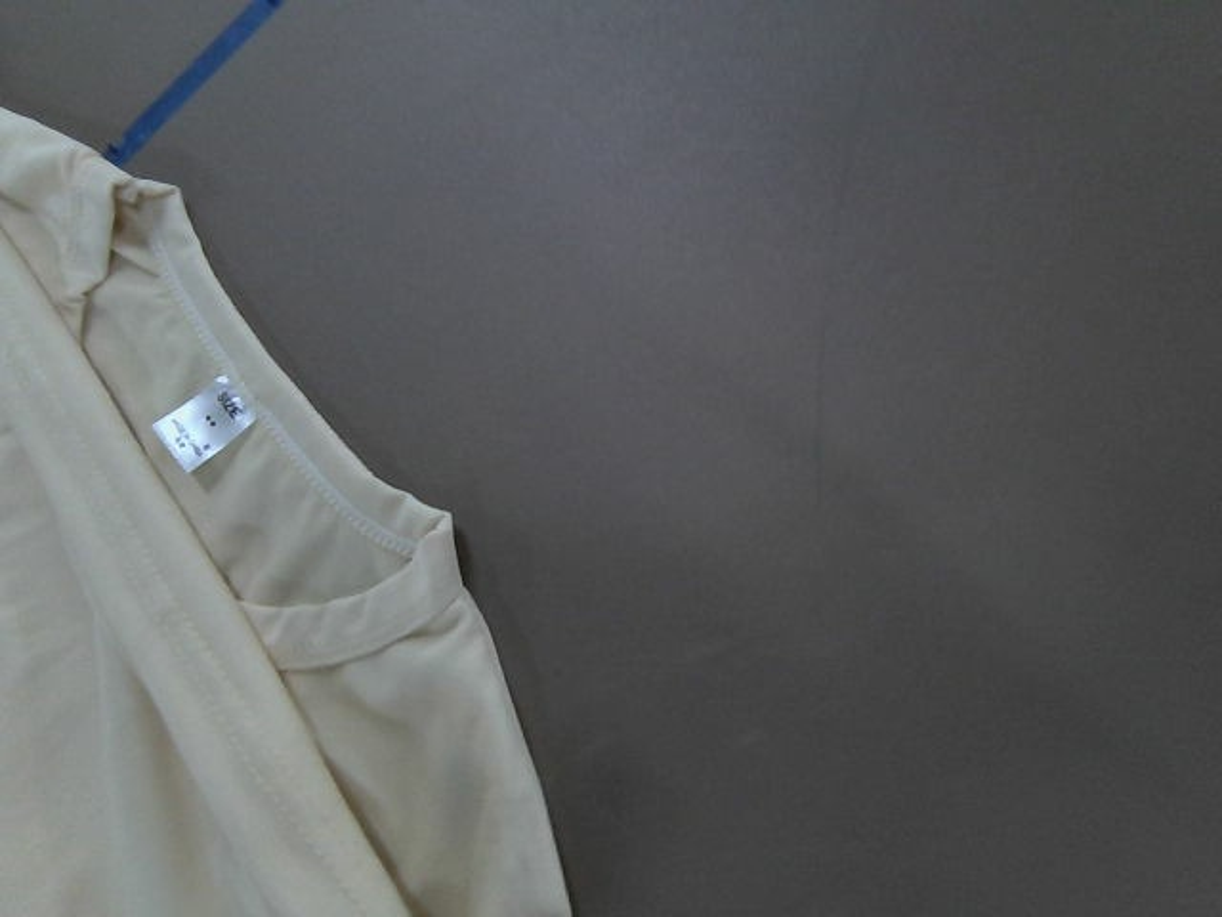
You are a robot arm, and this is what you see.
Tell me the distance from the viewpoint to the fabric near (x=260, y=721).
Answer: 24.0 centimetres
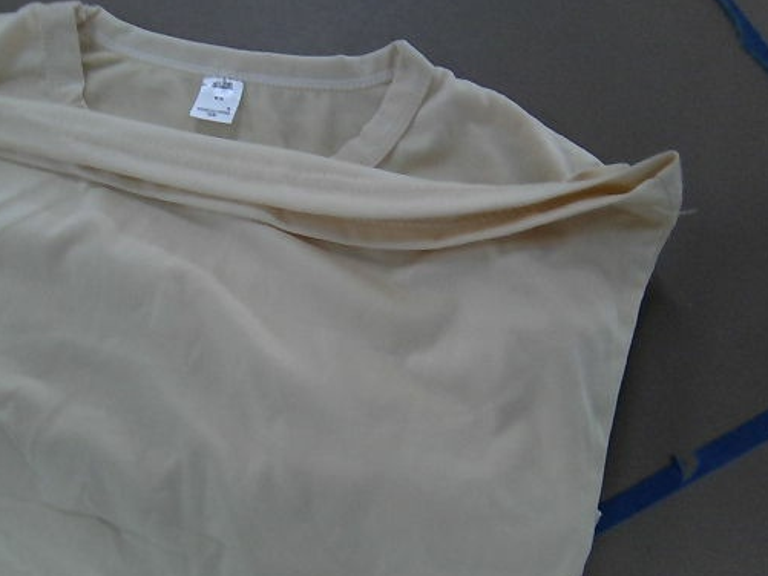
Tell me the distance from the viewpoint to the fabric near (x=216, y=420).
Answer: 31.4 centimetres
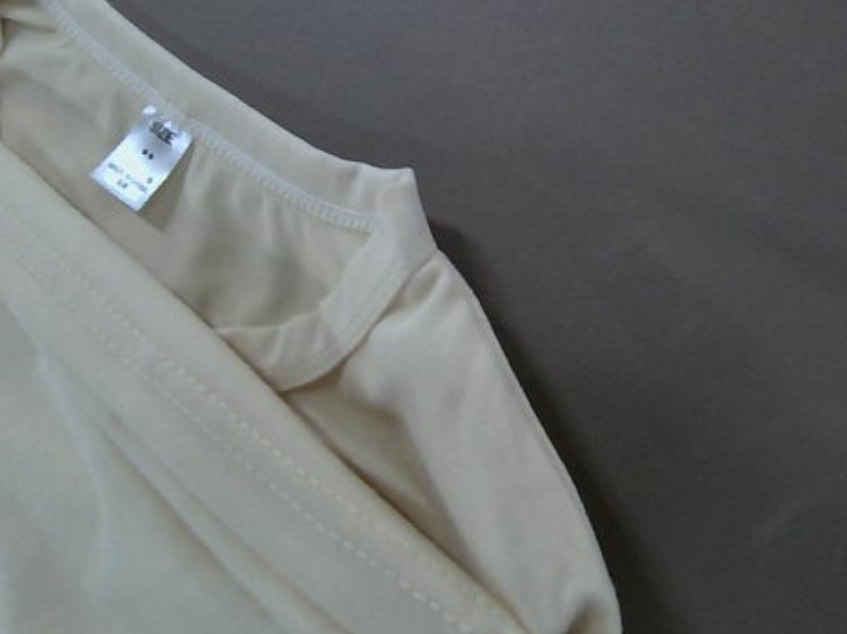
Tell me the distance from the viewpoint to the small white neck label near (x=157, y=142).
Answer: 23.3 centimetres
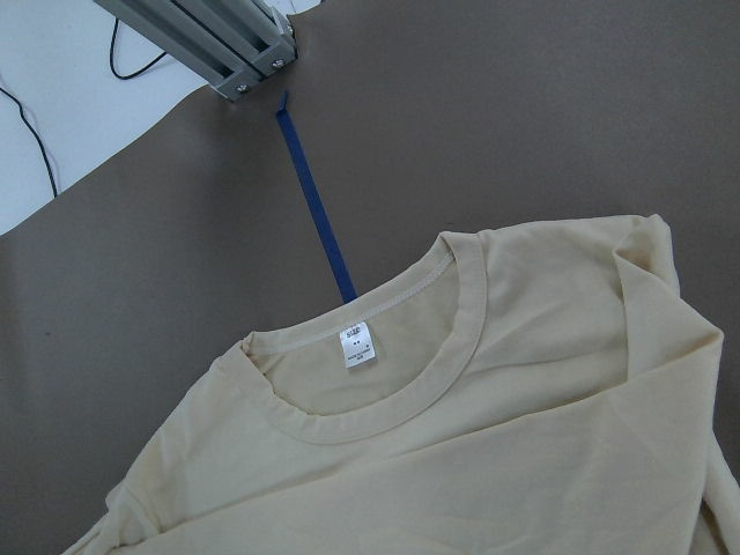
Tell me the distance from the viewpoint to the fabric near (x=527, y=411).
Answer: 29.3 centimetres
